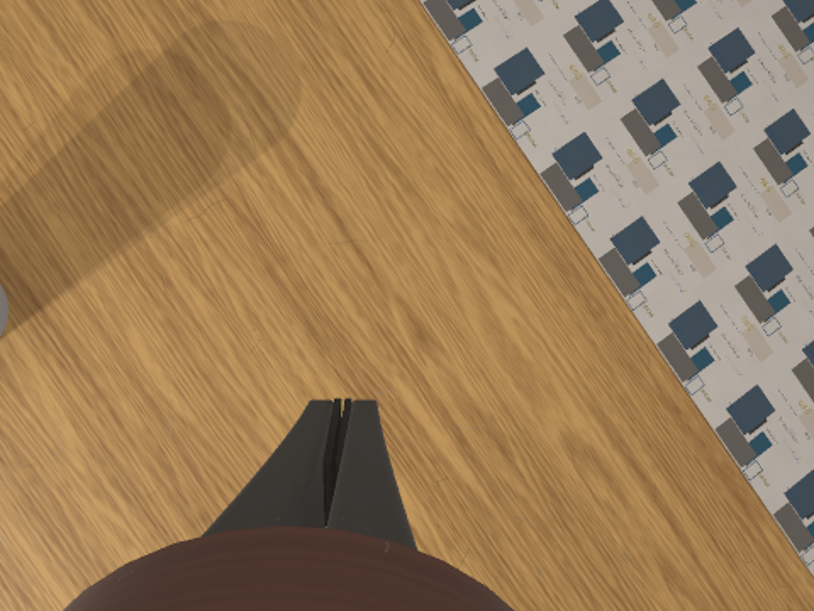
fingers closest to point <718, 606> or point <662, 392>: point <662, 392>
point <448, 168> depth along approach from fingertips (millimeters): 235
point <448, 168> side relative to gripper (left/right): right
